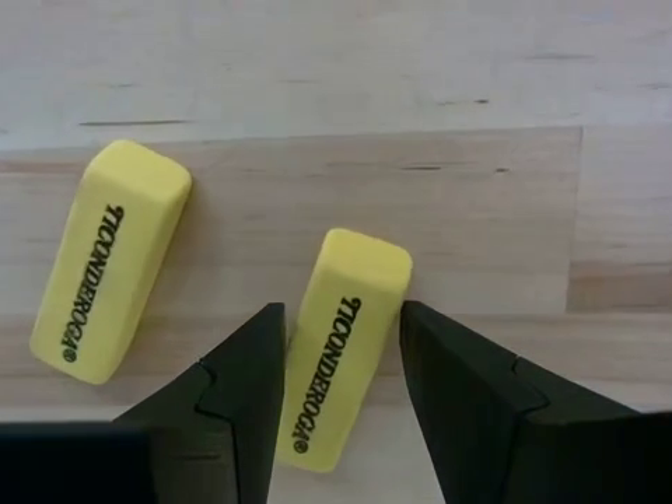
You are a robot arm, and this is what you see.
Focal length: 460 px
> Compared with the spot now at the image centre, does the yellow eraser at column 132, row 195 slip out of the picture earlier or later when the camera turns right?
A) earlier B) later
A
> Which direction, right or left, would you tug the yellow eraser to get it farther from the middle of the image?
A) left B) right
A
